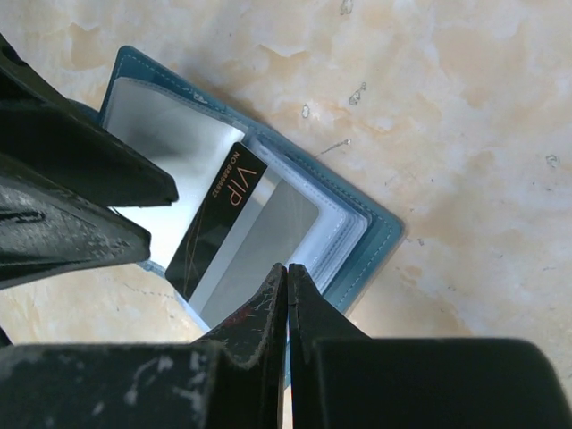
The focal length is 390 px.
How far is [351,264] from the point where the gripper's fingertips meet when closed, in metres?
0.033

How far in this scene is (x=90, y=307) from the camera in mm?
269

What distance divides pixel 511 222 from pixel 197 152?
13.9 centimetres

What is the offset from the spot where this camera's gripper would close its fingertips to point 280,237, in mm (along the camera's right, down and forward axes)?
(-4, -11, 21)

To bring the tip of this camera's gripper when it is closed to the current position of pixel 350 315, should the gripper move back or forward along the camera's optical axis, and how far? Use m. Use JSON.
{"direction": "forward", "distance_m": 0.027}

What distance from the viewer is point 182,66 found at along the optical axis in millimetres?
213

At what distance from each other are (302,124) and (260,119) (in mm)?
23

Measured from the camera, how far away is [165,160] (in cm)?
19.3

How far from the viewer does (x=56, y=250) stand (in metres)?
0.137

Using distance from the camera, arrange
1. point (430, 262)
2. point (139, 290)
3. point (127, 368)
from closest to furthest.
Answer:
point (127, 368) → point (430, 262) → point (139, 290)

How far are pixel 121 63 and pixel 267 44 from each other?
7.3 cm

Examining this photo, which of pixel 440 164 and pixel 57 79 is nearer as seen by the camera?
pixel 440 164

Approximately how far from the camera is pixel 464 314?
151mm

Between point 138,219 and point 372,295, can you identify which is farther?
point 138,219

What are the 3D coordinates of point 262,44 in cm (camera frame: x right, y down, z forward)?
(-1.1, -8.2, 18.8)

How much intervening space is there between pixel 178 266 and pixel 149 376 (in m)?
0.177

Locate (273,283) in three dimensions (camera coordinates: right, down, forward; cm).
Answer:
(-0.4, 2.1, 11.8)

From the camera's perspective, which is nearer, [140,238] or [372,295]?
[140,238]

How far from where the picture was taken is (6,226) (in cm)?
13.1

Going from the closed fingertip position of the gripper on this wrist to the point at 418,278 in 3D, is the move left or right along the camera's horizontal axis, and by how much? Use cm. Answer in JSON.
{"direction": "right", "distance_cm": 5.4}

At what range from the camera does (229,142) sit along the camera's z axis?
0.592 ft

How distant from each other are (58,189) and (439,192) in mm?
138

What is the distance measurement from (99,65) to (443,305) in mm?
241

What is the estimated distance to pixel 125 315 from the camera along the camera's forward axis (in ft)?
0.826

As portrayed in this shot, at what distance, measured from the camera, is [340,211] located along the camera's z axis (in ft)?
0.514

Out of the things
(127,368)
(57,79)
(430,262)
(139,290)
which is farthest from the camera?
(57,79)

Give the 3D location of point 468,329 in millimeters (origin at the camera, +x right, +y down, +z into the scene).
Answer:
(73, 46, 151)
